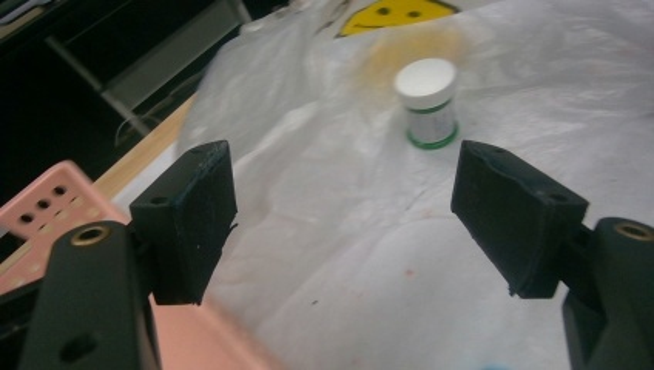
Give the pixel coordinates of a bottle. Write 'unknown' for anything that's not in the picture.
x=428, y=100

